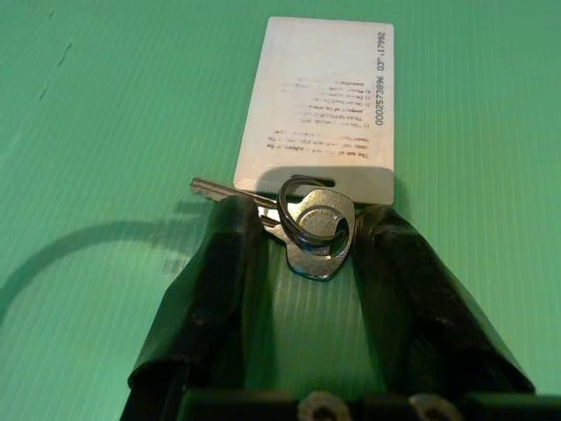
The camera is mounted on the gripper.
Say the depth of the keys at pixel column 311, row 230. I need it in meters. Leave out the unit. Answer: 0.101
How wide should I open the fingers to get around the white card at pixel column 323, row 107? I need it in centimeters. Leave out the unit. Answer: 5.0
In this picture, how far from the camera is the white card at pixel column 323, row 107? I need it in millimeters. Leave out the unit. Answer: 120
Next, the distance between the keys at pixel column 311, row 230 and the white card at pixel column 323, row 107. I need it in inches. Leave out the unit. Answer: 1.8
